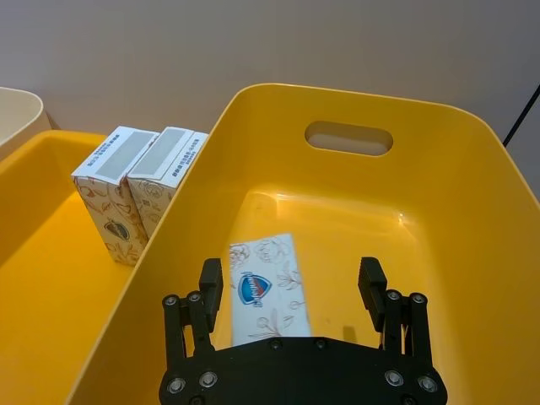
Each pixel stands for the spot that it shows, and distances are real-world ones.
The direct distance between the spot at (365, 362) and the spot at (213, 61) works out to 25.6 cm.
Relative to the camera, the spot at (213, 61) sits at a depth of 28.1 cm.
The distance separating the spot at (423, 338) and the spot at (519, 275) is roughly 10.6 cm.
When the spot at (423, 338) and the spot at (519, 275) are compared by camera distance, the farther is the spot at (519, 275).
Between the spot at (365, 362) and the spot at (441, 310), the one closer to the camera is the spot at (365, 362).
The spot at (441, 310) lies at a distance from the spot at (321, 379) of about 19.4 cm.
